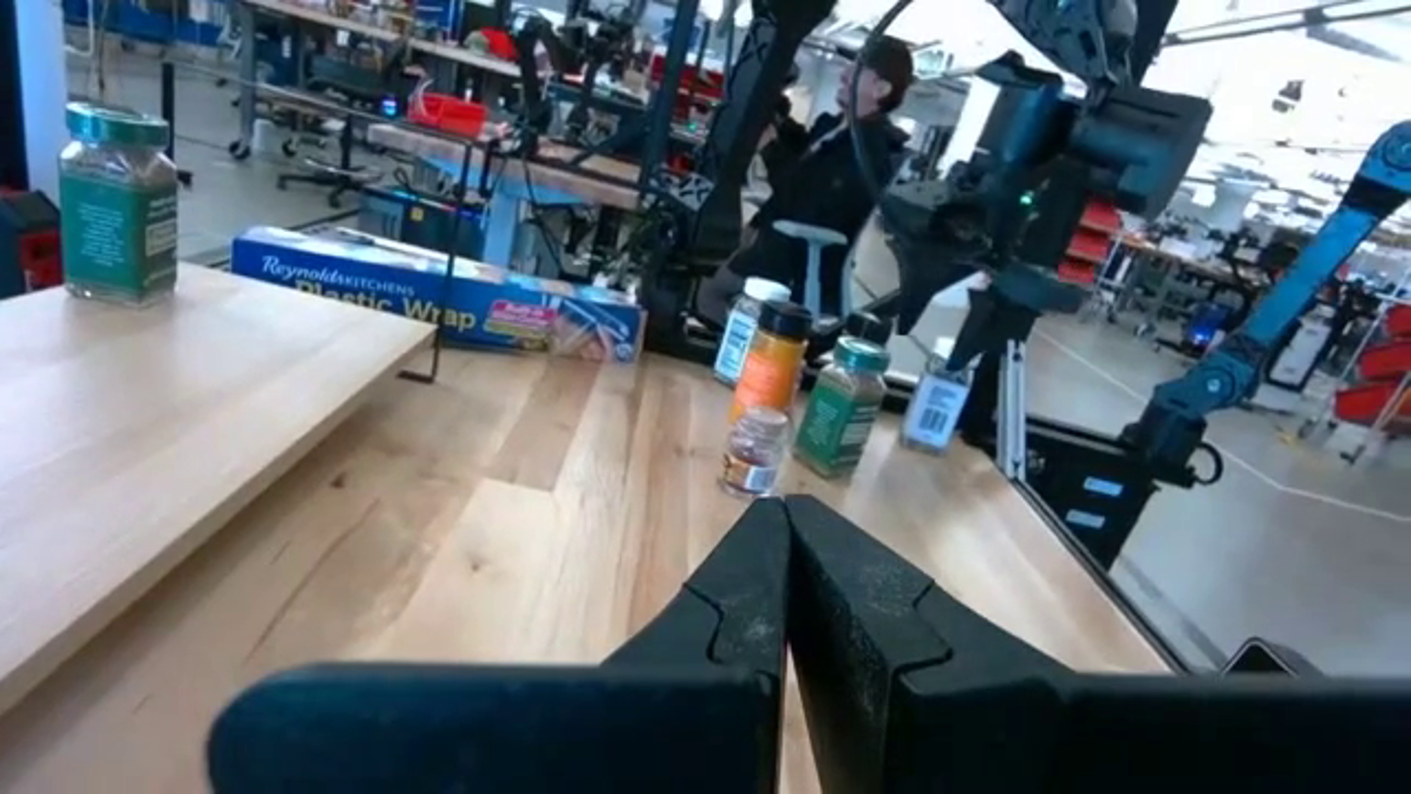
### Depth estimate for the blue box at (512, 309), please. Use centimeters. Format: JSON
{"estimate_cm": 64.5}

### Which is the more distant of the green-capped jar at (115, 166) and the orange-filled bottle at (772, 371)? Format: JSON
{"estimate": "orange-filled bottle"}

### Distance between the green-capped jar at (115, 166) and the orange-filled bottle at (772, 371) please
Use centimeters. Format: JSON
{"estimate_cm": 45.0}

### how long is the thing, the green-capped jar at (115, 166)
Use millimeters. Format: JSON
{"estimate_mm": 106}

